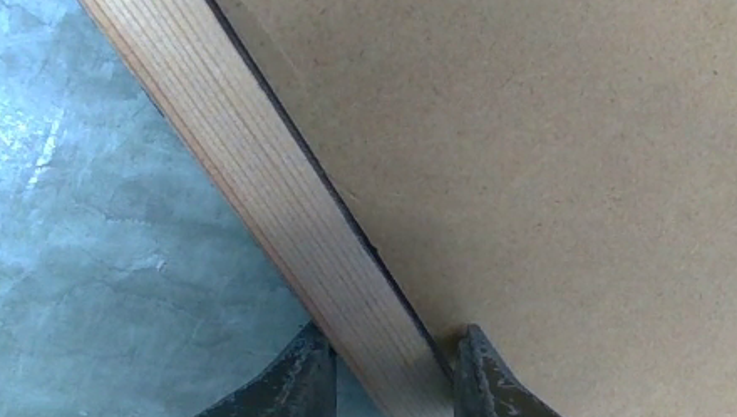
Of point x=128, y=153 and point x=546, y=215, the camera is farther from point x=546, y=215.
Relative to the camera, point x=590, y=156 sits at a depth of 15.6 cm.
Looking at point x=248, y=411 and point x=221, y=211, what sits nearer the lens is point x=248, y=411.
The distance between the lens and point x=133, y=293 is 14.3 cm.
Going straight from point x=464, y=240 to point x=546, y=215 covers 2.0 cm.
Relative to the camera, point x=464, y=240 sits at a depth of 15.6 cm.
Point x=133, y=293 and point x=248, y=411 sit about 5.7 cm from each other.
